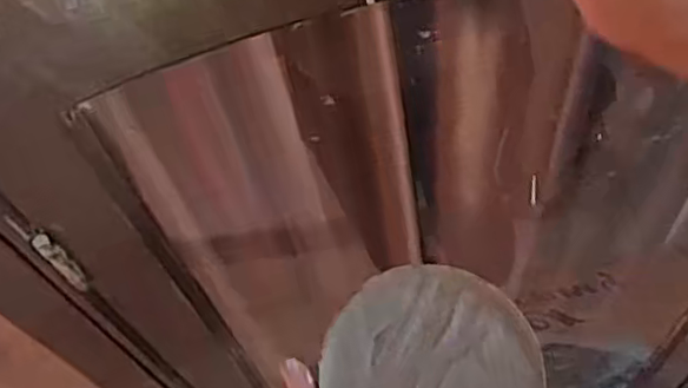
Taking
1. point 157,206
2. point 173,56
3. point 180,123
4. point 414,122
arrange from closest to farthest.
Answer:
point 173,56
point 414,122
point 180,123
point 157,206

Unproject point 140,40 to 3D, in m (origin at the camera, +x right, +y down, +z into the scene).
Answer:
(-0.108, -0.082, 0.397)

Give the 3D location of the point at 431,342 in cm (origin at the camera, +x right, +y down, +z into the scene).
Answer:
(6.1, 10.4, 48.7)

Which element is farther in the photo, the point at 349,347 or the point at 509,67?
the point at 509,67

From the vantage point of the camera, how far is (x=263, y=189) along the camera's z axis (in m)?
0.90

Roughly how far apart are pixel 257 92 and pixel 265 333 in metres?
0.53

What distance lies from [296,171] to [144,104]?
181mm

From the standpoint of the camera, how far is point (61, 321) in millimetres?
688

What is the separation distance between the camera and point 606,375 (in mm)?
1989

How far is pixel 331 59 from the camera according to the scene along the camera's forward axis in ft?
2.25

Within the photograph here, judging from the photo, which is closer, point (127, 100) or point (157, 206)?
point (127, 100)

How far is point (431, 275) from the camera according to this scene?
0.51 metres

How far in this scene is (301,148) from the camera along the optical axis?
806 mm

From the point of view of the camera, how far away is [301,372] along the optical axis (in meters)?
0.47

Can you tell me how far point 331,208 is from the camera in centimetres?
89.4

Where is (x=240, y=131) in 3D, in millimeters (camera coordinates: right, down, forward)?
(-113, -69, 804)

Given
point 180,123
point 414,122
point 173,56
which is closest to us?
point 173,56

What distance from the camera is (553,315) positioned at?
6.700 ft

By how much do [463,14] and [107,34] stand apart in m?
0.38

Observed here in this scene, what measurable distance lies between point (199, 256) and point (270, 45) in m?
0.45

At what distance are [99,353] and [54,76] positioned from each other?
0.42m

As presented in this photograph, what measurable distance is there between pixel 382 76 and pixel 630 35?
404 millimetres

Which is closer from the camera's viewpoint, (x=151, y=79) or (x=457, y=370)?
(x=457, y=370)
